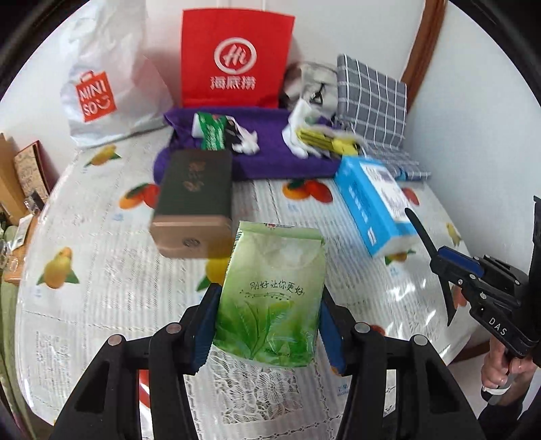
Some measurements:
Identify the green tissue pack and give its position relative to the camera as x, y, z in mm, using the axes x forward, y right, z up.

(92, 0, -40)

